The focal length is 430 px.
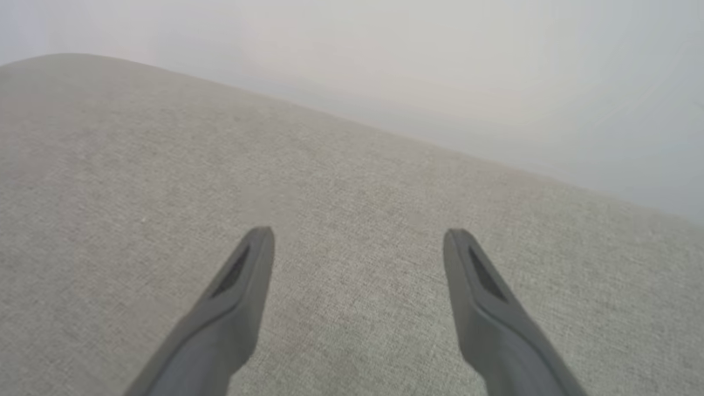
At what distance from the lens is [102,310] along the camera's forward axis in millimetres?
208

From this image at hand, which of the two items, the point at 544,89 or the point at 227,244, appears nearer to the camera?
the point at 227,244

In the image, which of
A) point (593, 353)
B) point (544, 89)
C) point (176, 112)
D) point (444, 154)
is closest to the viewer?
point (593, 353)

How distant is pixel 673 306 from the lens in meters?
0.212

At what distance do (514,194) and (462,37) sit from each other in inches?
9.18

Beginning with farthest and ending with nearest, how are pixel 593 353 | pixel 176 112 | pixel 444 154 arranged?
pixel 176 112 > pixel 444 154 > pixel 593 353

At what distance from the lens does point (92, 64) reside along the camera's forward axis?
50.8 cm

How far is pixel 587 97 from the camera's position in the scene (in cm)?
42.4

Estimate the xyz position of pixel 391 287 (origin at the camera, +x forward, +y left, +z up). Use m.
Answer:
(0.218, -0.020, -0.045)

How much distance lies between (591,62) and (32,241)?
1.536 ft

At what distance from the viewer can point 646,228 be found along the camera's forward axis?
26.9cm

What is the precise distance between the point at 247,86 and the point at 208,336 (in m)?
0.624

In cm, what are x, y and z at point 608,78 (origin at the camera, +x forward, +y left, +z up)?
(40.6, -24.6, 11.4)

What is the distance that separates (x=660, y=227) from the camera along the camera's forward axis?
0.888ft

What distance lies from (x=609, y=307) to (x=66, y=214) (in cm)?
31.1

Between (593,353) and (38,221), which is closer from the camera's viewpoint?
(593,353)

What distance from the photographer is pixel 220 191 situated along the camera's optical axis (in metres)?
0.281

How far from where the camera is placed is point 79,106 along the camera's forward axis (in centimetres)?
38.9

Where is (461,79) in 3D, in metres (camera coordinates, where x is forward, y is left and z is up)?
(0.480, -0.124, 0.133)

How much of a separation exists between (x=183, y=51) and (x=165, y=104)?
0.333 m

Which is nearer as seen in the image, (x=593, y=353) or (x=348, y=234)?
(x=593, y=353)

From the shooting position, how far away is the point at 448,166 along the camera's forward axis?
12.84 inches

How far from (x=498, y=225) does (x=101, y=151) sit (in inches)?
11.31
